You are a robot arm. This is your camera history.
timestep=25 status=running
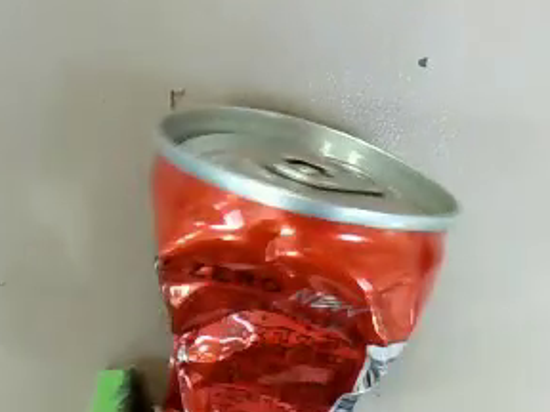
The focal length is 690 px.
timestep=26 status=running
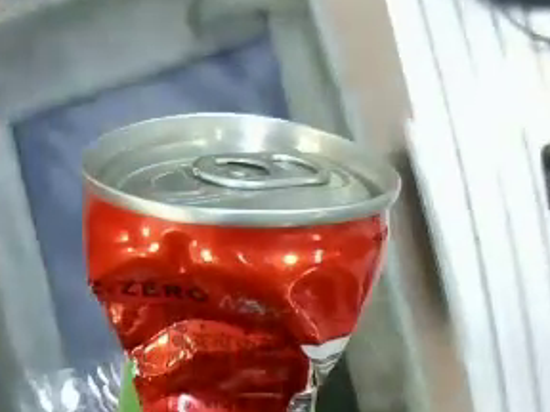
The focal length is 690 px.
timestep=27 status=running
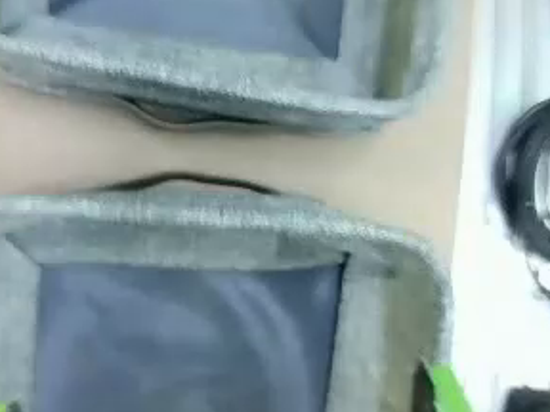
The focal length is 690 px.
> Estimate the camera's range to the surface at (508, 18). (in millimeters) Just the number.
564
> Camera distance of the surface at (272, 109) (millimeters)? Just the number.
315
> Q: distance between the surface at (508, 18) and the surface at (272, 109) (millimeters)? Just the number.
343
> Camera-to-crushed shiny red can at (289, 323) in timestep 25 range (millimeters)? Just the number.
110
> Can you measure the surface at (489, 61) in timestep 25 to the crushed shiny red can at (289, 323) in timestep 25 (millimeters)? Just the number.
75
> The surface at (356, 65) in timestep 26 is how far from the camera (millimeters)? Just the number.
403
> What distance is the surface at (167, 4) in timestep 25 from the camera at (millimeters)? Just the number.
130
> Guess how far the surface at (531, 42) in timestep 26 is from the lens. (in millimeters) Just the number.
551
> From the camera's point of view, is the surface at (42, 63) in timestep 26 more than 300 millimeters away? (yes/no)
yes
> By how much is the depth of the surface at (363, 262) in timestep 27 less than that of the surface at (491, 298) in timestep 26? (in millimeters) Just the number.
184
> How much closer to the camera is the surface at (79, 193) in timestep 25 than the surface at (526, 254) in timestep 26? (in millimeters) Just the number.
409
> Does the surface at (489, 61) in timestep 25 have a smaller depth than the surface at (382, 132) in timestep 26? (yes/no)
yes
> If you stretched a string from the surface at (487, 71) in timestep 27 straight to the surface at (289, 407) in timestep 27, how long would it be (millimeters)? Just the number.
339
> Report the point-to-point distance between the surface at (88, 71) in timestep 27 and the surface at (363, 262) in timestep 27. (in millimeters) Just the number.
172
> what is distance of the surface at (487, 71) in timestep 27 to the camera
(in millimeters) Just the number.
560
